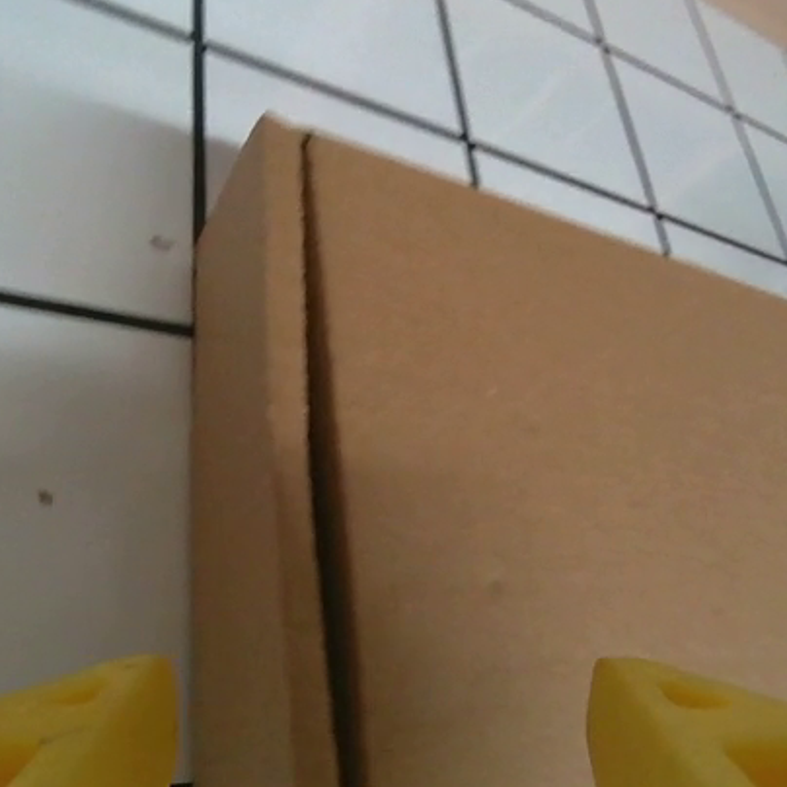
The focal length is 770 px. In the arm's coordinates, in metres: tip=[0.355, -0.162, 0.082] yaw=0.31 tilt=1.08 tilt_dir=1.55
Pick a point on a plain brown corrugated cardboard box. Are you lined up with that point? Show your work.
Plain brown corrugated cardboard box: pixel (536, 447)
Spot straight below the gripper: (299, 719)
Error right in the picture ≈ 0.049 m
Error up in the picture ≈ 0.056 m
Picture right, in the arm's axes = (cos(yaw), sin(yaw)) = (cos(0.31), sin(0.31)) = (0.952, 0.305)
Picture up, in the arm's axes = (-sin(yaw), cos(yaw)) = (-0.305, 0.952)
Move = error right * picture right + error up * picture up = 0.049 * (0.952, 0.305) + 0.056 * (-0.305, 0.952) = (0.030, 0.068) m
Goal = tip + move = (0.355, -0.162) + (0.030, 0.068) = (0.385, -0.094) m
Distance to move = sqrt(0.030^2 + 0.068^2) = 0.074 m
Lined up (within 0.02 m)? 0.074 >= 0.02, so no
